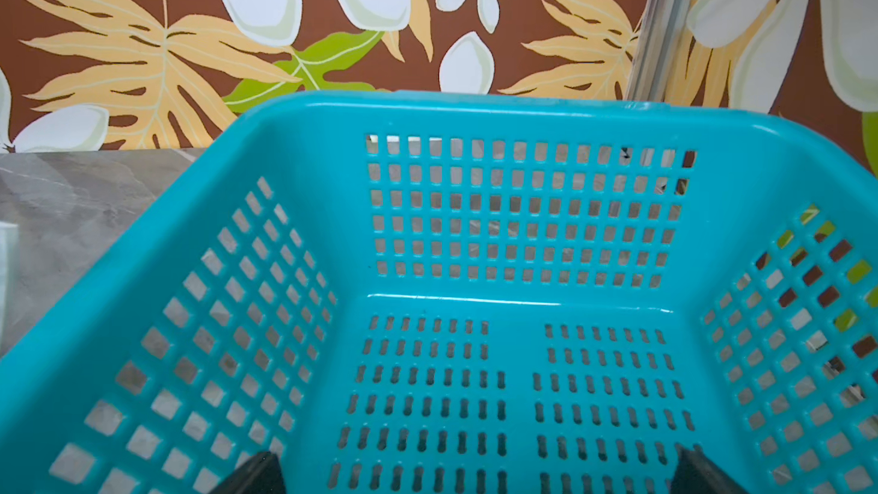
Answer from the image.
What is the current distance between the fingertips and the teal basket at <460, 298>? Estimated at 17 cm.
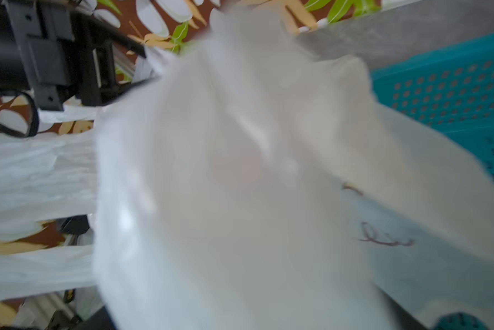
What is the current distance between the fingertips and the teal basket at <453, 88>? Estimated at 29 cm.
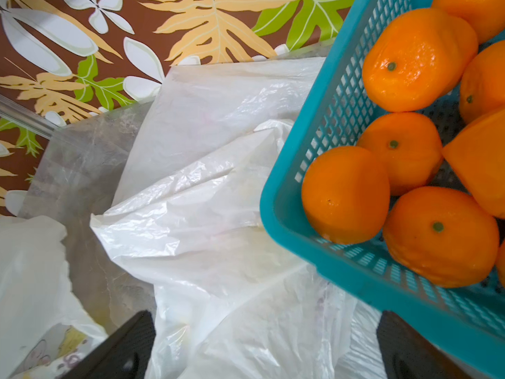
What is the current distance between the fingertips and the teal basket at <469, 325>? Estimated at 10 cm.
